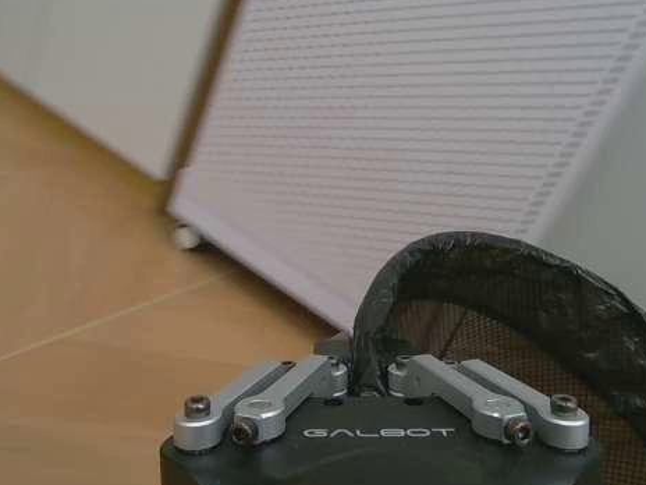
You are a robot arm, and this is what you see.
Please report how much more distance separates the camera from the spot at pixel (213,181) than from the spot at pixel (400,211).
~142 mm
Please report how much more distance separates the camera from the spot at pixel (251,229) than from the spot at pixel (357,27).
~144 mm
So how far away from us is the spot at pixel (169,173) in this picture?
~999 mm
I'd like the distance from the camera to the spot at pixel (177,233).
~985 mm
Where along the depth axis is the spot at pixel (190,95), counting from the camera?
~944 mm
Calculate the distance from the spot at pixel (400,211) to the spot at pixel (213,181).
~331 mm
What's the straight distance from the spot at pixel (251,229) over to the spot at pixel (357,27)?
~356 mm
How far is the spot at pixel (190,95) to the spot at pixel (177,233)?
~243 mm
